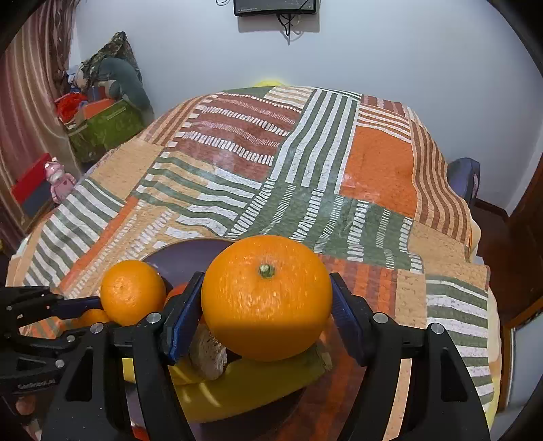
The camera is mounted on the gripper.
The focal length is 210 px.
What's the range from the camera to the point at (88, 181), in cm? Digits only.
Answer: 26.4
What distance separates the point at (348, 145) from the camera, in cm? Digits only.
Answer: 30.5
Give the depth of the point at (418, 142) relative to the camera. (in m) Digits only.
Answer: 0.309
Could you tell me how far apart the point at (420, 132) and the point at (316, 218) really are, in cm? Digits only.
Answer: 33.1
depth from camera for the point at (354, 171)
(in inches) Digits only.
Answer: 10.7
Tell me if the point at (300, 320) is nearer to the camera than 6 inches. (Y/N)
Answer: Y.
